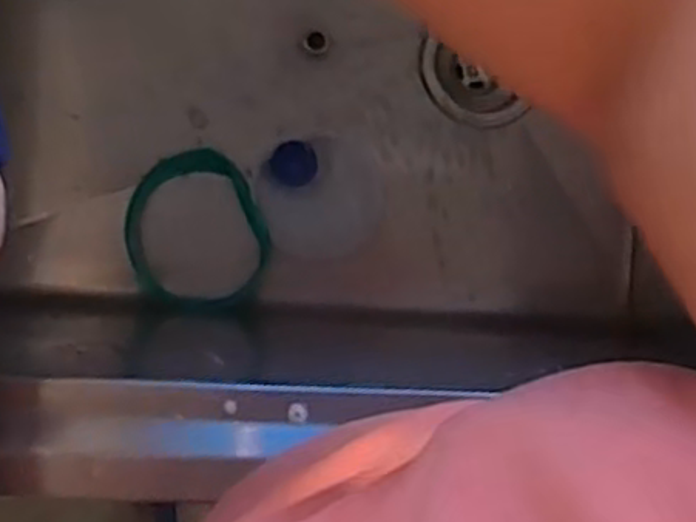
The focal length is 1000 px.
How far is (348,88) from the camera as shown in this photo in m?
0.851

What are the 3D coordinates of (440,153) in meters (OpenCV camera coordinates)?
(0.083, -0.096, 0.885)

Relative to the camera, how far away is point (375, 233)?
884 mm

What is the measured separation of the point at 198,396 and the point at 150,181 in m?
0.405

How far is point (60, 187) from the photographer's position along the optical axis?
3.771 feet

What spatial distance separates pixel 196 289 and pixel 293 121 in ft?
0.549

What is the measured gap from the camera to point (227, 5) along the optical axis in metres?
0.845

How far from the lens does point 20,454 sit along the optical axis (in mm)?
527

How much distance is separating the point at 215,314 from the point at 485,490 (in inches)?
24.55

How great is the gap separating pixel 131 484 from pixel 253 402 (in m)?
0.066

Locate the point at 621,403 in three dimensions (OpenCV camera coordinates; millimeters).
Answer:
(73, 38, 263)

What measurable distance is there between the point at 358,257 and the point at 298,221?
6.2 centimetres

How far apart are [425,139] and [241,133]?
161mm

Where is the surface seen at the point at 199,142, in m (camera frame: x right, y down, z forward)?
(-0.125, -0.101, 0.855)

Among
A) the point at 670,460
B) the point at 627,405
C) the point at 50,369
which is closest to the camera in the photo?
the point at 670,460

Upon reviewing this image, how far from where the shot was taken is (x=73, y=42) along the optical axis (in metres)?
1.114

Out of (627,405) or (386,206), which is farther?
(386,206)

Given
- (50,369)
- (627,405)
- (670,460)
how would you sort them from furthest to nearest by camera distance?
(50,369) > (627,405) > (670,460)

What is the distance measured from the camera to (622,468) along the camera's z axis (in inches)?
9.48

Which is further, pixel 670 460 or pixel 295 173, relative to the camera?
pixel 295 173

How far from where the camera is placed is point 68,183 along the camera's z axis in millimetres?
1151

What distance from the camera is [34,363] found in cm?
85.3

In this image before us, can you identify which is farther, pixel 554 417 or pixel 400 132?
pixel 400 132
